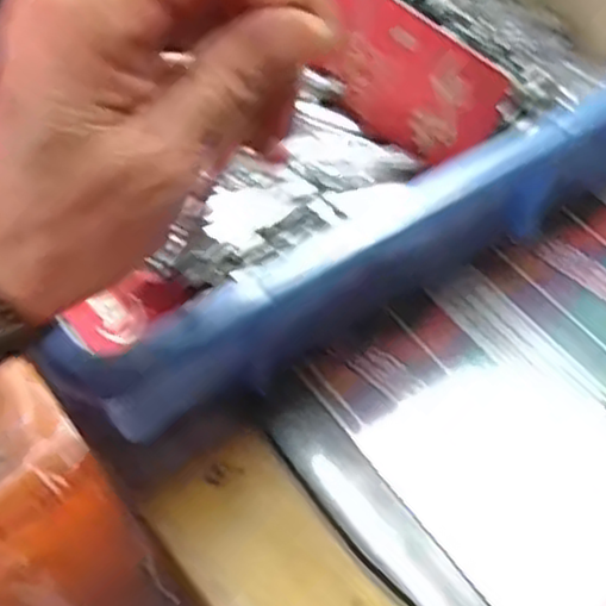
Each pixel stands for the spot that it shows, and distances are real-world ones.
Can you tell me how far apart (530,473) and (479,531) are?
0.112 ft

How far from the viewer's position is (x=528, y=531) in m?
0.327

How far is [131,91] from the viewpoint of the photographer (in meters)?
0.203

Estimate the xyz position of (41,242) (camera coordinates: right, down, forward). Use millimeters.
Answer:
(-63, -14, 205)

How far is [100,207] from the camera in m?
0.204

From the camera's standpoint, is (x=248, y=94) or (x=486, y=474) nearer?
(x=248, y=94)

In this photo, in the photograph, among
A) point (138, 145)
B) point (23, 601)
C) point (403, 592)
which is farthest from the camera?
point (23, 601)

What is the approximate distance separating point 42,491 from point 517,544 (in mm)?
274

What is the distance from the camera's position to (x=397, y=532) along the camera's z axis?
12.63 inches

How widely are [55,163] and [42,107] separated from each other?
13mm

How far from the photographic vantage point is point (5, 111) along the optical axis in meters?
0.200

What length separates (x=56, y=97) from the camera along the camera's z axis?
0.194 m

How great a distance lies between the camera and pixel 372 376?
36.1cm

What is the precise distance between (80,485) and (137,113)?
0.346m

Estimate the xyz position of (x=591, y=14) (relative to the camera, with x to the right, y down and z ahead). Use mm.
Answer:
(148, -148, 434)

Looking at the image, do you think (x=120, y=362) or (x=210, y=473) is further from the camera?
(x=210, y=473)

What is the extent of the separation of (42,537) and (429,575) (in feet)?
0.983

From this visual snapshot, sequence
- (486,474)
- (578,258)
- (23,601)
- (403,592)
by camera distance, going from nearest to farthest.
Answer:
(403,592) → (486,474) → (578,258) → (23,601)

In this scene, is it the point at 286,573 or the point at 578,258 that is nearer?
the point at 286,573

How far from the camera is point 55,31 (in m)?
0.192

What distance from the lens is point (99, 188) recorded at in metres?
0.202

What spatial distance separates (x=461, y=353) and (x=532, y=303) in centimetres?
4.6

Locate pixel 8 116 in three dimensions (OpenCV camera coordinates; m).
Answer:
(-0.069, -0.043, 0.199)
